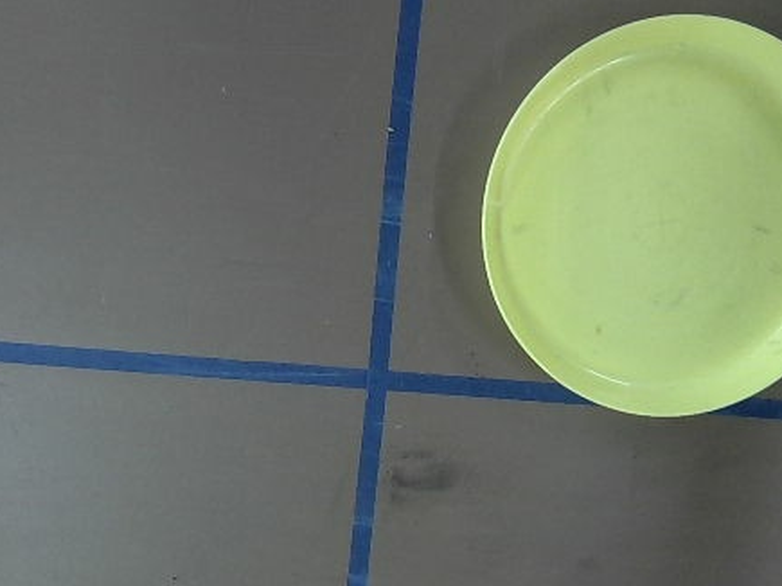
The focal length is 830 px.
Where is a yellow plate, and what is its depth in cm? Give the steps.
Position in the image: (676, 205)
Opposite edges: (675, 17), (675, 414)
Apparent size = 414 - 17 = 397 px
Physical size ≈ 18.4 cm
Depth = focal length · physical size / apparent size = 830 · 18.4 / 397 = 38.5 cm
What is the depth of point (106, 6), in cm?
37.5
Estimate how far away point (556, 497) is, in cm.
42.2
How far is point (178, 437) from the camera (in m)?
0.408
